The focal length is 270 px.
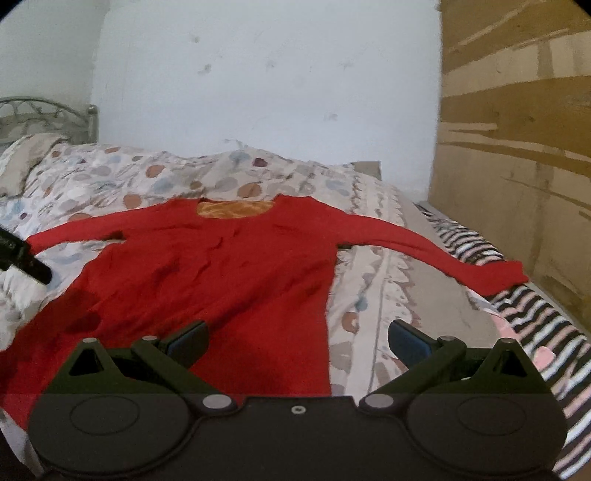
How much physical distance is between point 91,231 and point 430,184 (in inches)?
64.29

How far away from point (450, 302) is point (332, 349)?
20.3cm

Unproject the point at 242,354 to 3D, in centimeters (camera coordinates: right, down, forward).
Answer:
(-4.5, 7.9, 20.8)

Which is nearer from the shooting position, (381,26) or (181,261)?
(181,261)

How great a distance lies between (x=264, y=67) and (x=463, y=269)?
1490 millimetres

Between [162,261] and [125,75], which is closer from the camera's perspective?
[162,261]

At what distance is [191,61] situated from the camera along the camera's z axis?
4.302 ft

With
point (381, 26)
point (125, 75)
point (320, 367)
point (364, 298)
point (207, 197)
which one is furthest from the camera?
point (125, 75)

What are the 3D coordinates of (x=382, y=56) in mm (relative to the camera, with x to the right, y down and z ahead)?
(483, -1145, 1231)

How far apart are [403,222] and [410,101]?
3.813ft

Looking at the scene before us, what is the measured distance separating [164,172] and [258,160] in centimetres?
27.8

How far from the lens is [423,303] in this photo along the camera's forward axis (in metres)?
0.32

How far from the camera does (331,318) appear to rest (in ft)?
0.93

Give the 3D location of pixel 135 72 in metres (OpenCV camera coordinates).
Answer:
(-1.116, -1.251, 1.329)

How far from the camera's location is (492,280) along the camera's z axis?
450 mm

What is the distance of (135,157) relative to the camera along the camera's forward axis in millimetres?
758

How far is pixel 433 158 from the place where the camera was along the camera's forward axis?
1.43 metres

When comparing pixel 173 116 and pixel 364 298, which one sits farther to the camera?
pixel 173 116

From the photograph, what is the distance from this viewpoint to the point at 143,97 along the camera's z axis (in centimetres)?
140.8

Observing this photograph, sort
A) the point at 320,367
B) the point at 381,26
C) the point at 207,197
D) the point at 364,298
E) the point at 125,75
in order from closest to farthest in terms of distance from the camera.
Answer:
the point at 320,367 → the point at 364,298 → the point at 207,197 → the point at 381,26 → the point at 125,75

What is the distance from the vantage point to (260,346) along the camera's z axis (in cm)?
21.5

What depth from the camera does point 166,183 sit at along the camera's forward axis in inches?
25.84

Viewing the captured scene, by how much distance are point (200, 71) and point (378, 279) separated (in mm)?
1673
